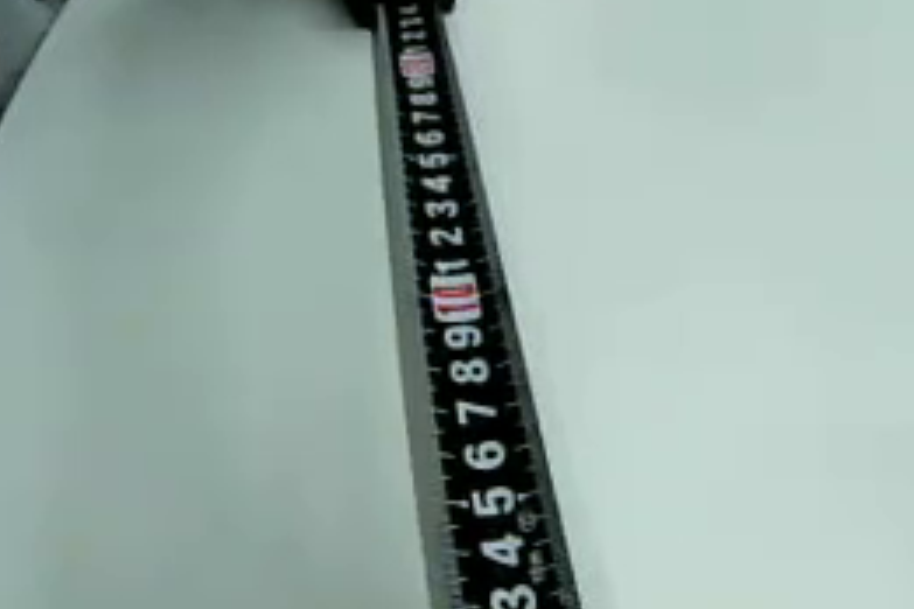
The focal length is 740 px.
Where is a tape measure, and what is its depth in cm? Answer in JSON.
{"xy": [506, 582], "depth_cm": 13.2}
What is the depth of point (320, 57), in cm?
24.5
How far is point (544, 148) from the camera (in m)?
0.210
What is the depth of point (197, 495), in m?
0.155
